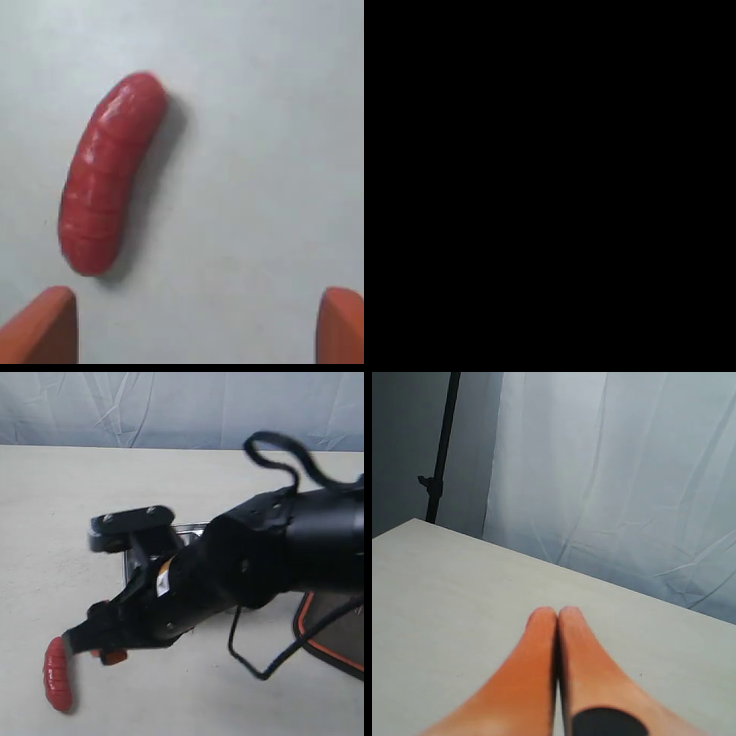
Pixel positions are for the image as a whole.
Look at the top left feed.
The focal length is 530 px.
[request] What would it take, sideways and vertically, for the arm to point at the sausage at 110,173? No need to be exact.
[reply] 4cm to the left and 0cm up
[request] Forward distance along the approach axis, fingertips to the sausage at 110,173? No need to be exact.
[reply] 12cm
